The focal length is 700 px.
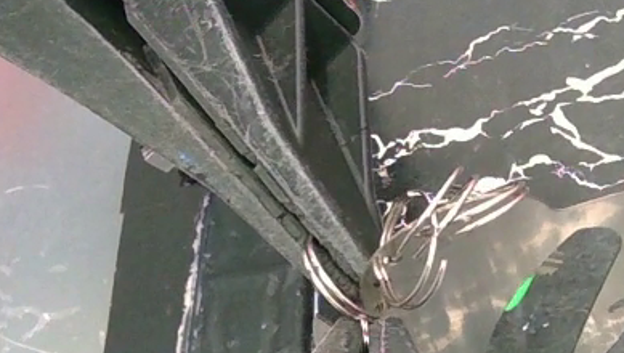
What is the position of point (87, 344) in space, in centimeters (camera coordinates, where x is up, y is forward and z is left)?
(-9.3, 39.4, 12.3)

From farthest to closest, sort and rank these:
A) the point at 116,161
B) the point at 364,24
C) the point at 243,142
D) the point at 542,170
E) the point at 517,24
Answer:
the point at 116,161, the point at 364,24, the point at 517,24, the point at 542,170, the point at 243,142

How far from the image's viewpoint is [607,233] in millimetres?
285

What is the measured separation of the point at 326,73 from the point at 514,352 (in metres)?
0.16

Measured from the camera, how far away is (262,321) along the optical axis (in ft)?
1.15

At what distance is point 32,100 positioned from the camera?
0.53 meters

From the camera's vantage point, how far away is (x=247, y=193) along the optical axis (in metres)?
0.15

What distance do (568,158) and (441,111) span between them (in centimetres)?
7.3

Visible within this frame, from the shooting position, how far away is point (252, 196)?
0.15 metres

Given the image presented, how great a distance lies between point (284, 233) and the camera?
0.492ft

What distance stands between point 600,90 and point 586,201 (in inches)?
2.31

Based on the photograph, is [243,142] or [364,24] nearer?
[243,142]

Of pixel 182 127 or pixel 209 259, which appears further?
pixel 209 259

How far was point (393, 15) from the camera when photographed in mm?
407

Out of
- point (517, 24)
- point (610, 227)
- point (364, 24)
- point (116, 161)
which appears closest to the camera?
point (610, 227)

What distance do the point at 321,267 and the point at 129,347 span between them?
0.26 meters

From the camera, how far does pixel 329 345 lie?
12.1 centimetres

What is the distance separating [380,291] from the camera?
14.9 centimetres

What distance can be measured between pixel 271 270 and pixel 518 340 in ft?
0.45

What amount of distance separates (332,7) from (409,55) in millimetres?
197

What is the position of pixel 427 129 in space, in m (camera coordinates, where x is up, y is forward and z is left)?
(0.024, 0.357, -0.060)

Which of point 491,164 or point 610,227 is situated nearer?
point 610,227

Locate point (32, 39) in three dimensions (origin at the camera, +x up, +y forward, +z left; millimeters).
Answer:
(28, 154, 56)
